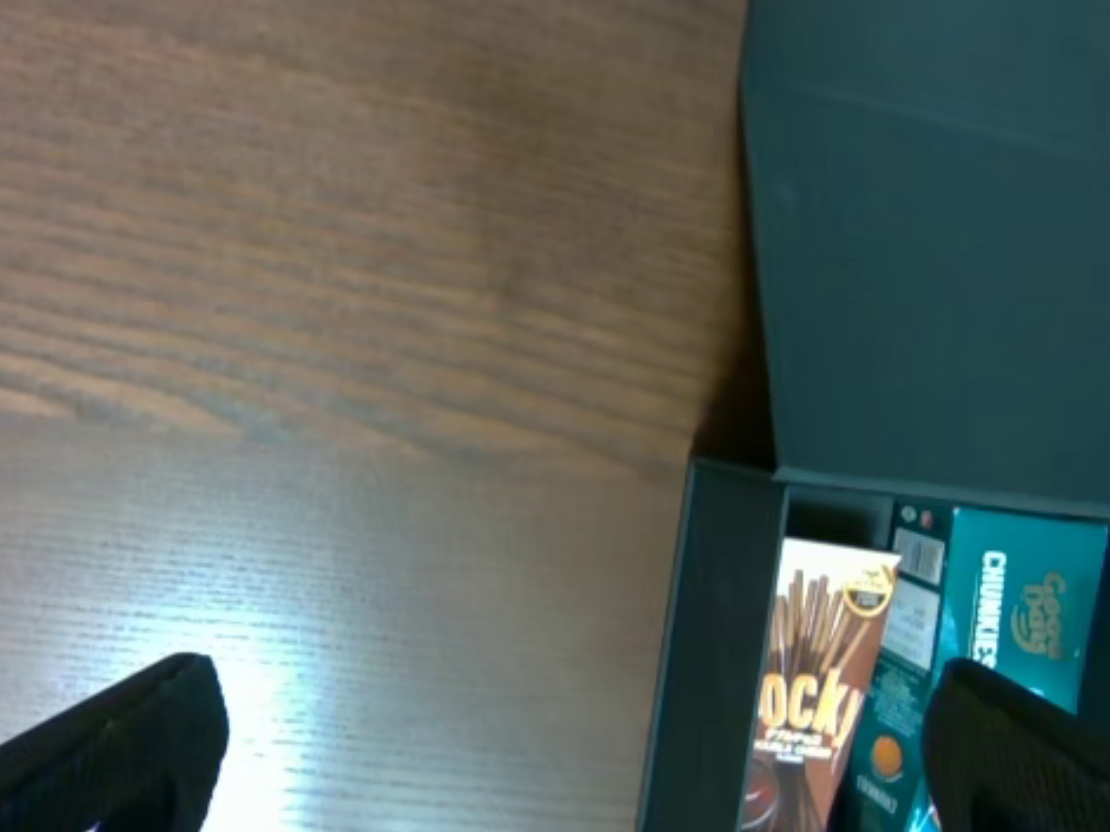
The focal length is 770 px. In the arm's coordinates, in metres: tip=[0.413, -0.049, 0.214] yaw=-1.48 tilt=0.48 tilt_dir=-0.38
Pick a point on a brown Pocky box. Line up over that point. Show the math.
Brown Pocky box: pixel (832, 577)
Where the gripper would land: (438, 490)
Error right in the image ≈ 0.157 m
Error up in the image ≈ -0.034 m
Image right, in the arm's axes = (cos(yaw), sin(yaw)) = (cos(-1.48), sin(-1.48)) = (0.091, -0.996)
Image up, in the arm's axes = (-sin(yaw), cos(yaw)) = (0.996, 0.091)
Move = error right · image right + error up · image up = 0.157 · (0.091, -0.996) + (-0.034) · (0.996, 0.091) = (-0.020, -0.159) m
Goal = tip + move = (0.413, -0.049) + (-0.020, -0.159) = (0.393, -0.208) m
Distance to move = √((-0.020)² + (-0.159)²) = 0.160 m
Lined up already (within 0.02 m)? 0.160 ≥ 0.02, so no
